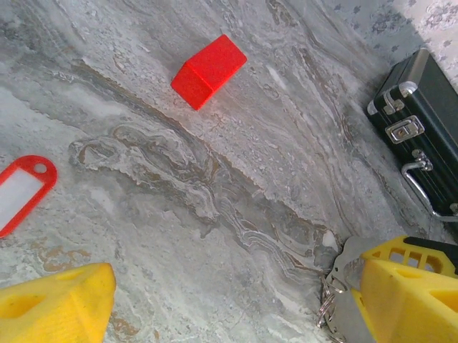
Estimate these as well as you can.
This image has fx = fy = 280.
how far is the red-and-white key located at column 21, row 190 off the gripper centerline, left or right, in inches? Estimate: 4.4 inches to the left.
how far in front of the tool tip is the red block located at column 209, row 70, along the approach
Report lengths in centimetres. About 15.0 centimetres, forward only.
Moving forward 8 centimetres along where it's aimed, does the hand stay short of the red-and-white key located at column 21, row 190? Nope
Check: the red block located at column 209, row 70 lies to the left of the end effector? Yep
